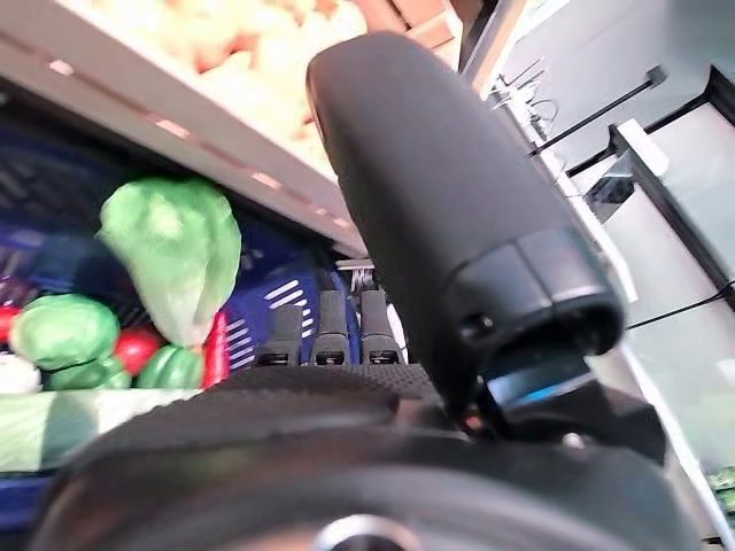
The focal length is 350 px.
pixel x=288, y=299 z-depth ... 488 mm.
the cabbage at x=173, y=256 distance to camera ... 348 mm.
